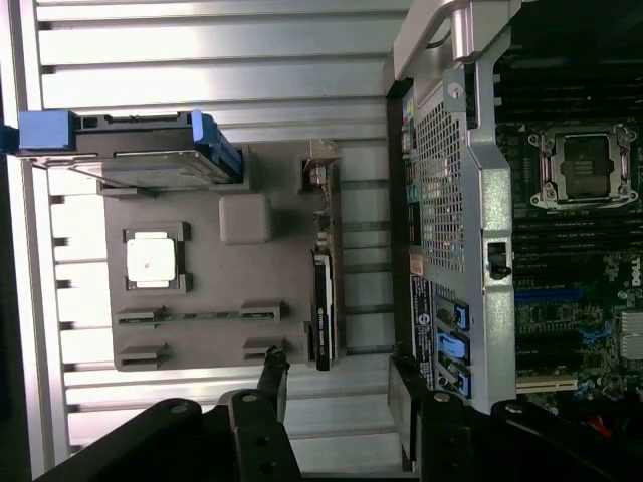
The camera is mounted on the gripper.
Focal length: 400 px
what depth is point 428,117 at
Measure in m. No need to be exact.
0.29 m.
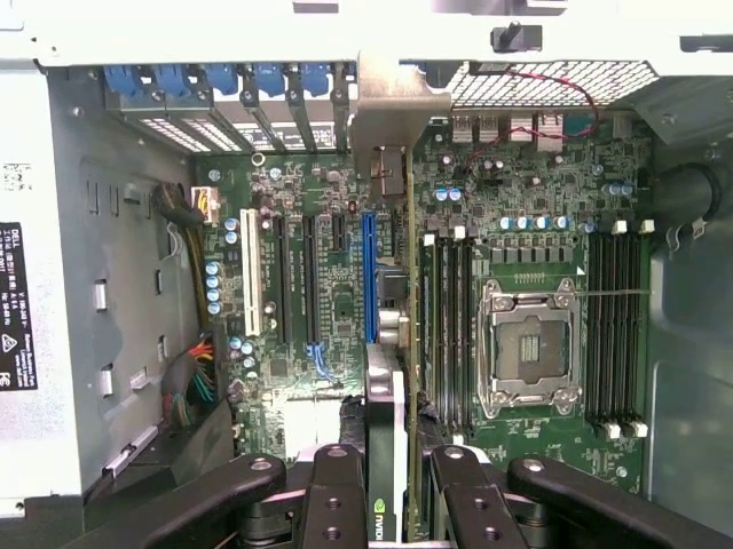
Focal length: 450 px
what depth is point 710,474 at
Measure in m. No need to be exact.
0.28 m.
